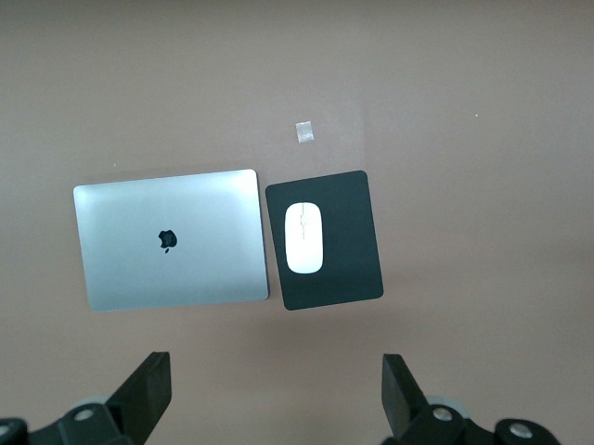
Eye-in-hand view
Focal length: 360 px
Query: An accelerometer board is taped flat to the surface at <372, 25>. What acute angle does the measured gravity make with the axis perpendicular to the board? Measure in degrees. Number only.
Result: 0
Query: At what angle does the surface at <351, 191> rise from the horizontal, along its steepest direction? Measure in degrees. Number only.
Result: 0
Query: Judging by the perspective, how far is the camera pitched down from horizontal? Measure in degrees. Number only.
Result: 84
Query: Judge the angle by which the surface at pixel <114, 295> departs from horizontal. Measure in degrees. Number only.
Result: 3
